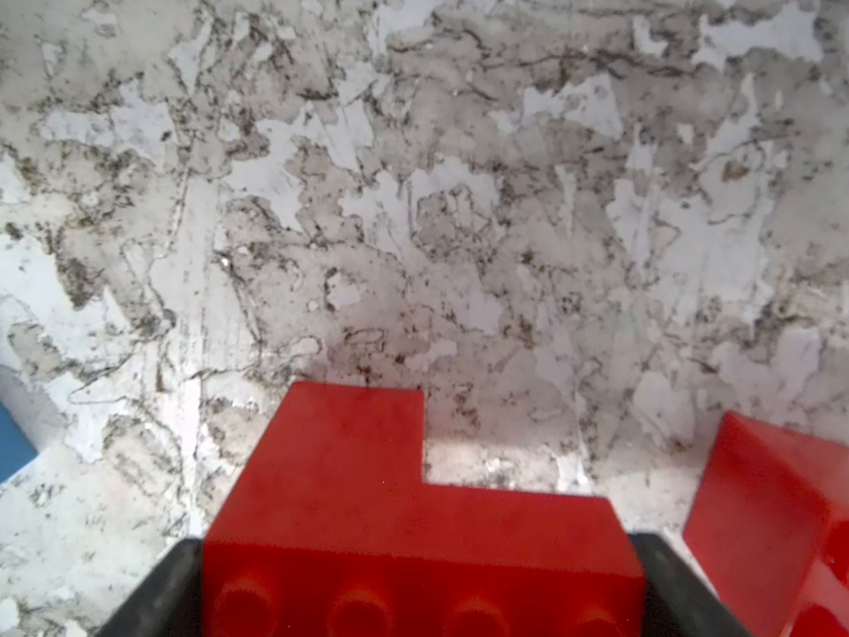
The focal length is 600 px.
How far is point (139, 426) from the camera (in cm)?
14.6
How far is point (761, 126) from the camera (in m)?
0.130
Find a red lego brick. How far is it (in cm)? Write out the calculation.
Position in the image: (424, 621)
Endpoints: (203, 561), (642, 597)
Span in pixels = √((642 − 203)² + (597 − 561)²) = 440 px
Physical span ≈ 5.9 cm
Depth = focal length × physical span ÷ span in pixels = 600 × 5.9 ÷ 440 = 8.0 cm
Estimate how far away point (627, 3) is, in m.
0.129
